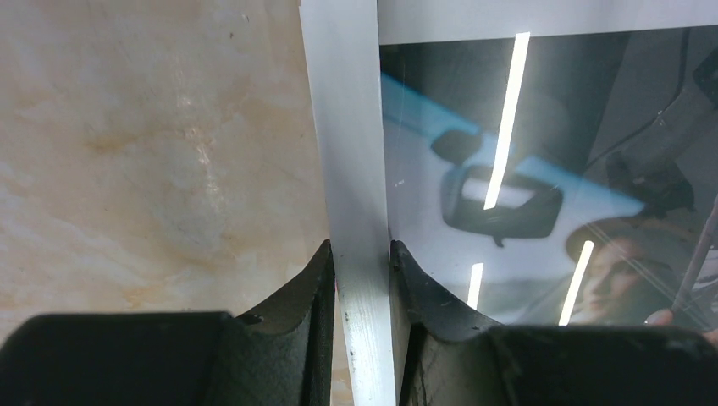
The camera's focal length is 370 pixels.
> Depth estimate for the surface at (618, 152), please. (in mm) Tell me briefly.
About 145 mm.
> What is the depth value of the surface at (136, 73), in mm? Answer in a sentence.
It's about 119 mm away.
> How far is the surface at (618, 152) located from the surface at (43, 34), in mm? Tell me briefly.
Around 205 mm.
> Give the depth of the surface at (292, 233) relative to the camera. (in mm) Tell me briefly.
Roughly 155 mm.
